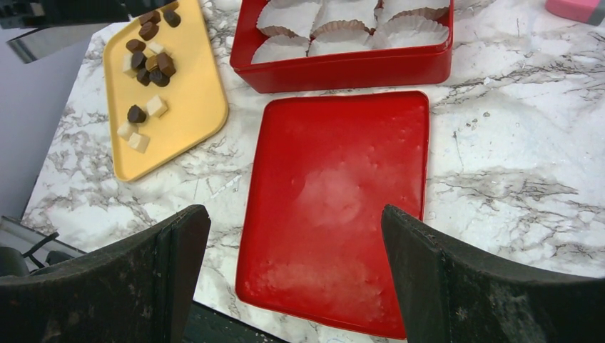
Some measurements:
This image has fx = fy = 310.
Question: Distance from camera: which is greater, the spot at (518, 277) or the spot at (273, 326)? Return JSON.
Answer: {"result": "spot at (273, 326)"}

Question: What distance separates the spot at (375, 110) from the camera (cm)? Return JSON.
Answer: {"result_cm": 35.3}

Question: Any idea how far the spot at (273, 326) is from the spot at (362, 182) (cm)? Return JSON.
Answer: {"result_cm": 18.7}

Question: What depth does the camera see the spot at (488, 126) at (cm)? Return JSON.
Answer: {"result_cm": 30.4}

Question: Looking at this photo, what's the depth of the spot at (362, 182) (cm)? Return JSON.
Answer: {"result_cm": 33.9}

